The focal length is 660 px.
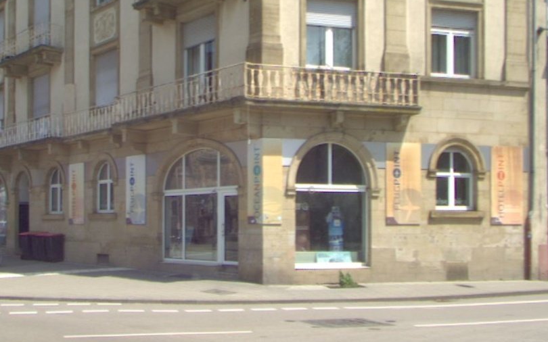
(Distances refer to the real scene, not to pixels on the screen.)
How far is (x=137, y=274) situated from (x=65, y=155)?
7577 millimetres

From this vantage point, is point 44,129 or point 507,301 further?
point 44,129

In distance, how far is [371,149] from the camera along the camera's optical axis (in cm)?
1918

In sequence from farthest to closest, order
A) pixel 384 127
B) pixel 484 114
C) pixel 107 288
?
pixel 484 114 → pixel 384 127 → pixel 107 288

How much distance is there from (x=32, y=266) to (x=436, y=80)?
1427 cm

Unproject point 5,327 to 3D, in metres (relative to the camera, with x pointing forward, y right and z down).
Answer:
(9.89, -4.24, 2.37)

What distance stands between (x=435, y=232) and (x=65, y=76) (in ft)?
48.7

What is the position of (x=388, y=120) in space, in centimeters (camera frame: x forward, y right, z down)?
(1945, 313, -134)

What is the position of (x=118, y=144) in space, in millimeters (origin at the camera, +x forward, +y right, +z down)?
(22462, -5369, -881)

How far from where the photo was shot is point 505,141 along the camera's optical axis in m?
20.9

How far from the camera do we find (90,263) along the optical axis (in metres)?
22.9

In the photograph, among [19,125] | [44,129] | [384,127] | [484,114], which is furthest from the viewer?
[19,125]

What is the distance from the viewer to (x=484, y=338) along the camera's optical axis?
10.2 meters

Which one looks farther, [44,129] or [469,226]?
[44,129]

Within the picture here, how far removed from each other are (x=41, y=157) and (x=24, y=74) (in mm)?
3789

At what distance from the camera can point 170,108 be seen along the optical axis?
68.2 feet

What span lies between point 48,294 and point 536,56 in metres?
15.7

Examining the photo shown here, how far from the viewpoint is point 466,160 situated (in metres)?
24.1

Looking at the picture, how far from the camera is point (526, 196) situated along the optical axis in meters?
21.1

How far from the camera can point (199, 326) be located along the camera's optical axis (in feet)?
35.9

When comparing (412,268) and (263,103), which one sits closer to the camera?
(263,103)

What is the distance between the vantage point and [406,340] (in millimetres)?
9686

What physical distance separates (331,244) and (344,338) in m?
9.64
